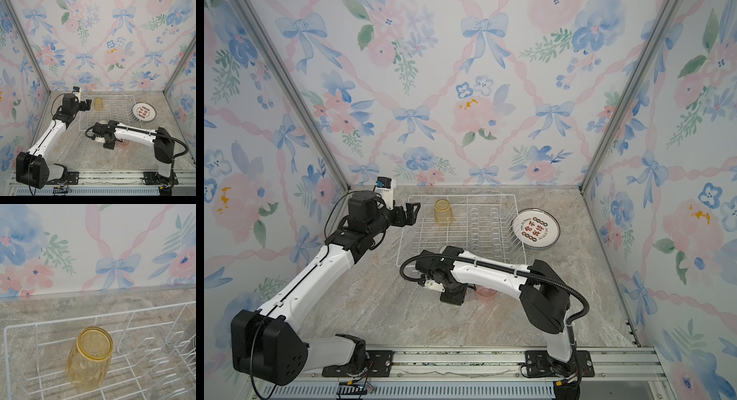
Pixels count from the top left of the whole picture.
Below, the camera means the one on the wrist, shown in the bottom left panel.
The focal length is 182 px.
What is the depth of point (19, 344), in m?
0.401
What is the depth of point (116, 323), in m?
0.493
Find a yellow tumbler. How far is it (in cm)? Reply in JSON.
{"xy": [88, 359], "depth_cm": 28.7}
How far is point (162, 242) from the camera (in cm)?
52.9
